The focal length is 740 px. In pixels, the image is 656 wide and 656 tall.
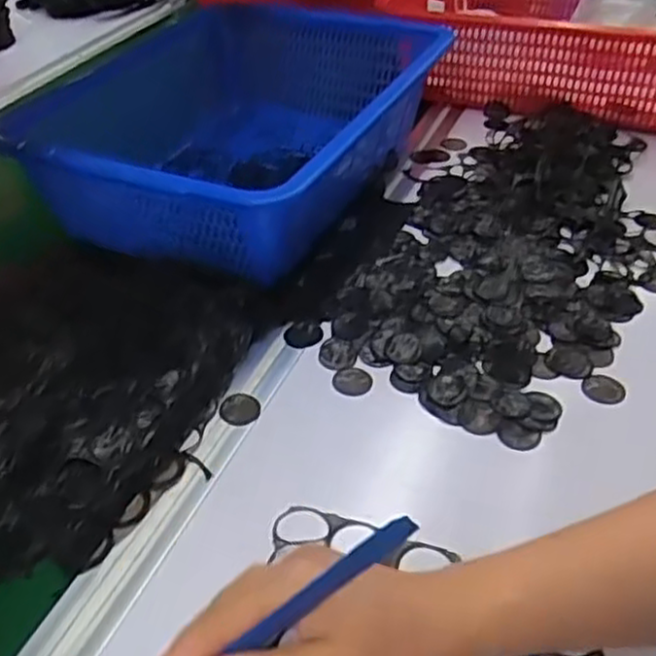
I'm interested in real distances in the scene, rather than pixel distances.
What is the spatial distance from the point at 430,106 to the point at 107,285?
45.9 cm

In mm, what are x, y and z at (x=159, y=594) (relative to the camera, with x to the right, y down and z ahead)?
(-92, 145, 403)

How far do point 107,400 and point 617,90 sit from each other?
609 millimetres

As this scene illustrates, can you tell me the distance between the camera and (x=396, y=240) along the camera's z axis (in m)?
0.664

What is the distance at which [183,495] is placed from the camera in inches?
17.98

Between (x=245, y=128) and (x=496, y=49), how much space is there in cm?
31.2

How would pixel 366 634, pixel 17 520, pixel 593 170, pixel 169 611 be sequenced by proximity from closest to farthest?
1. pixel 366 634
2. pixel 169 611
3. pixel 17 520
4. pixel 593 170

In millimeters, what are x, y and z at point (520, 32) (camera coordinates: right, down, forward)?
(194, -300, 761)

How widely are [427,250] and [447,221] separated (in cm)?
5.4

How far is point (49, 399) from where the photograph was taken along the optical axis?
50.5 centimetres

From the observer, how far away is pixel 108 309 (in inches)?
22.68

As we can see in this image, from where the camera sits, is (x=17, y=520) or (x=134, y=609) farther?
(x=17, y=520)

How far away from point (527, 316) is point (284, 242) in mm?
195

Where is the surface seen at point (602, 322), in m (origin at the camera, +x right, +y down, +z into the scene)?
(0.208, -0.005, 0.580)

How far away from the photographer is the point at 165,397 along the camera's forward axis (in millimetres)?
517

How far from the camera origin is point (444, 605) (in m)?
0.319

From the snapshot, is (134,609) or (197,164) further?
(197,164)

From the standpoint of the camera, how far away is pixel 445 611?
0.318 m

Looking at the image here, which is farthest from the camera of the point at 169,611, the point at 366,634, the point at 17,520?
the point at 17,520

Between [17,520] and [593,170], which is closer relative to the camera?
[17,520]

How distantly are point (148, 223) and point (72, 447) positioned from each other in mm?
193

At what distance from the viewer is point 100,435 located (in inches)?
19.18

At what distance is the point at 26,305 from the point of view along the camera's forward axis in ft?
1.895
